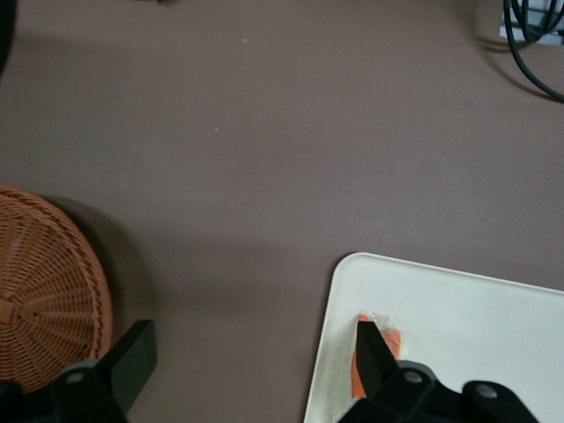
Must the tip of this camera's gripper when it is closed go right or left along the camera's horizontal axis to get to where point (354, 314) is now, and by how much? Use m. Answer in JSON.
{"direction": "right", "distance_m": 0.094}

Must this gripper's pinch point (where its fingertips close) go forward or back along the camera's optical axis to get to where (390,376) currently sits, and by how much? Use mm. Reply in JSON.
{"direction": "back", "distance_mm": 57}

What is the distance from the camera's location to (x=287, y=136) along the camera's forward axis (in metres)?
0.40

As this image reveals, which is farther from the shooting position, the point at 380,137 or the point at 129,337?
the point at 380,137

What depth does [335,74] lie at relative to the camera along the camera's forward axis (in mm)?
403

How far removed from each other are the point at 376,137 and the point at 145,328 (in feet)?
1.12

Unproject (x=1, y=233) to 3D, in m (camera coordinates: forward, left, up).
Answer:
(0.396, 0.330, -0.021)

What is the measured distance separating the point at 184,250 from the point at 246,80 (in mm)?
215

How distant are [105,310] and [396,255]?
0.32 m

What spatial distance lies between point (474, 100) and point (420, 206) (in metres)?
0.14

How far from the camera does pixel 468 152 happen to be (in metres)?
0.40

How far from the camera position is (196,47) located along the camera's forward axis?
40.8 centimetres

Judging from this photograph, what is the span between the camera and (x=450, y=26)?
1.313 ft

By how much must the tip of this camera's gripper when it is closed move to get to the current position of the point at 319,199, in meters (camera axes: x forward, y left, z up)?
(0.239, -0.053, 0.072)

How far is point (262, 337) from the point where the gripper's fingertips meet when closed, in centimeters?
25.7

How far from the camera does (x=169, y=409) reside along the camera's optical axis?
0.41 meters

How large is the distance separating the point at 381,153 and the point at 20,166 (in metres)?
0.43

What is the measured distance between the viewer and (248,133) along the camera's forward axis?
15.96 inches

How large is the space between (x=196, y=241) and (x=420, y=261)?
0.27 metres

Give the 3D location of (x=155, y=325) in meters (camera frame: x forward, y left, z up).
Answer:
(0.406, 0.154, -0.131)

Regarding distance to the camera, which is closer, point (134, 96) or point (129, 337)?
point (129, 337)

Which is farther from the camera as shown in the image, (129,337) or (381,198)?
(381,198)

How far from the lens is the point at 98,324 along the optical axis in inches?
13.76

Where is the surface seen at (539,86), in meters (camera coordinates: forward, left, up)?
(0.390, -0.293, 0.148)

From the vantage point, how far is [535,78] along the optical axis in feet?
1.27
